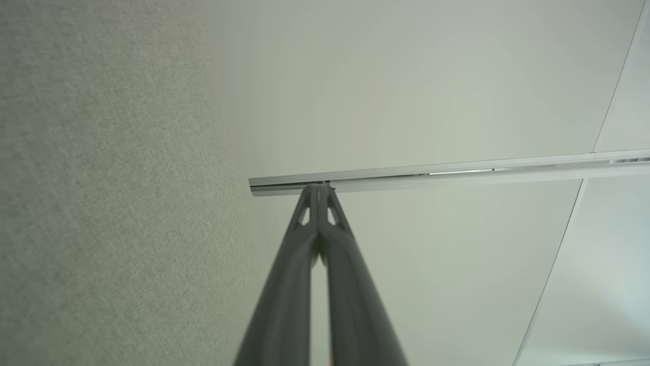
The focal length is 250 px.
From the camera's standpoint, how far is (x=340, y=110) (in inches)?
26.22

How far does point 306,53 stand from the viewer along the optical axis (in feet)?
2.00

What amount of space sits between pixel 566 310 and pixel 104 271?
4.561ft

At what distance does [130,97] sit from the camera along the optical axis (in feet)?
0.61

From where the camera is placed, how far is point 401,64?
615 mm

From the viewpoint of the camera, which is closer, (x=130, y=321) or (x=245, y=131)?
(x=130, y=321)

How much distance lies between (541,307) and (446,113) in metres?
0.88

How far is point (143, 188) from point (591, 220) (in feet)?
3.72

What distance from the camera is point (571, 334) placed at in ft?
3.14

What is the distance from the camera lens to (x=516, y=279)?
2.841ft

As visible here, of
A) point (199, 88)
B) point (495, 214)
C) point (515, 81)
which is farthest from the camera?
point (495, 214)

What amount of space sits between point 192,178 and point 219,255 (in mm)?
101

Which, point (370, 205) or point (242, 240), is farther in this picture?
point (370, 205)

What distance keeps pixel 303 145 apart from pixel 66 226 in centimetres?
59.6

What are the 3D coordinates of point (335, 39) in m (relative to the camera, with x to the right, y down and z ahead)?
(0.023, -0.316, 0.594)

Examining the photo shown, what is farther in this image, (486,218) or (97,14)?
(486,218)

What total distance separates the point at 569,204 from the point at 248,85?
100.7cm

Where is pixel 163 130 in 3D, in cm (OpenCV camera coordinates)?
(-14.5, -3.6, 21.9)

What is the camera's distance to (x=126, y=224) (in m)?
0.17

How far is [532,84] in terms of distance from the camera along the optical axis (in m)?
0.63

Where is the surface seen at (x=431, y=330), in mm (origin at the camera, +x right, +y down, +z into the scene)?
(435, 659, 1007)

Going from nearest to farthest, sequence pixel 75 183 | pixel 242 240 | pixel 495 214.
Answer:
pixel 75 183 < pixel 242 240 < pixel 495 214

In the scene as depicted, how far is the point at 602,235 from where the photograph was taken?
0.76m
